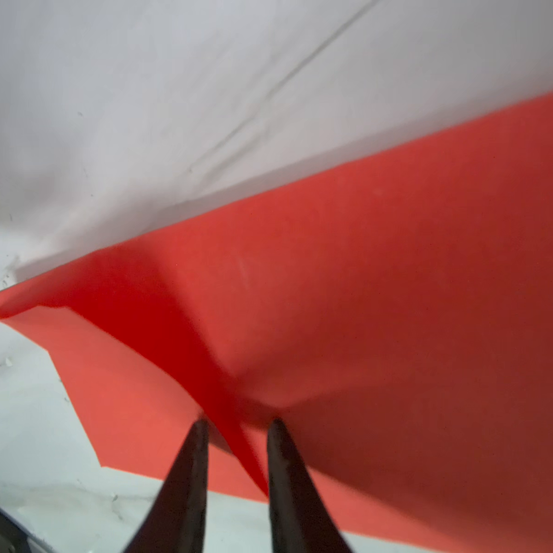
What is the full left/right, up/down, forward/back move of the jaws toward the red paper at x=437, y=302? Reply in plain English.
To get to the red paper: 4.2 cm to the right, 5.3 cm up and 1.1 cm back.

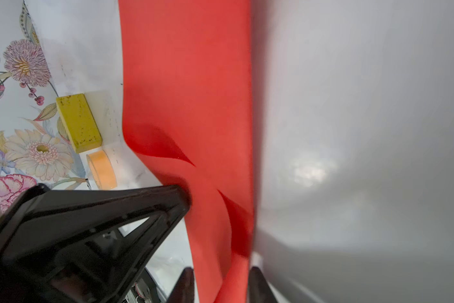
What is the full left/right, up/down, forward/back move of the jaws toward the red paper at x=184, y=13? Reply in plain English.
To get to the red paper: 1.0 cm to the left, 9.5 cm up and 2.5 cm forward.

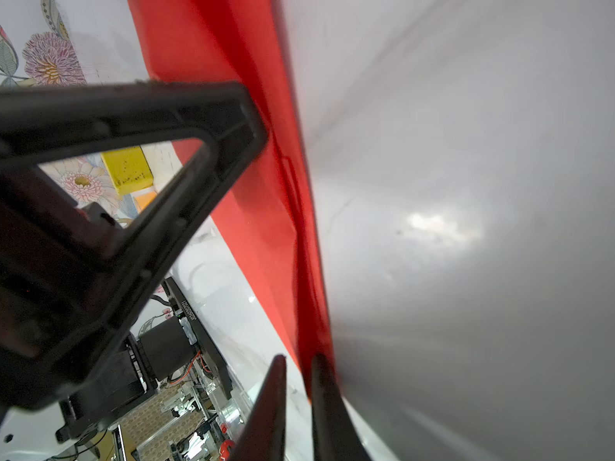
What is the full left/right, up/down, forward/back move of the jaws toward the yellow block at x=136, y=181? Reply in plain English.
To get to the yellow block at x=136, y=181: 13.7 cm to the left, 1.4 cm up and 15.7 cm forward.

